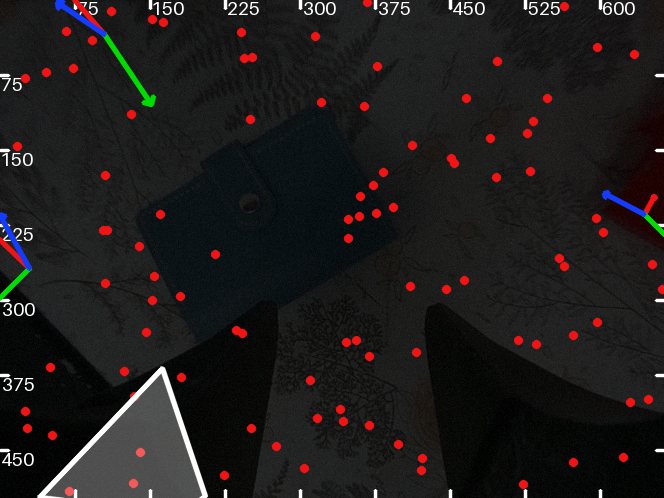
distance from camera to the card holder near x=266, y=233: 8.6 inches
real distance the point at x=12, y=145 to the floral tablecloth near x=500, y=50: 10.2 inches
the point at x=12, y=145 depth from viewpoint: 10.3 inches
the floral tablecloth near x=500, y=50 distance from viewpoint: 9.3 inches
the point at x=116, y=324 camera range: 9.8 inches
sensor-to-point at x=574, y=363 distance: 8.7 inches
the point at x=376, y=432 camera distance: 9.0 inches
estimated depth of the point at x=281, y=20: 9.9 inches
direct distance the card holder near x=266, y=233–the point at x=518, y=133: 5.2 inches
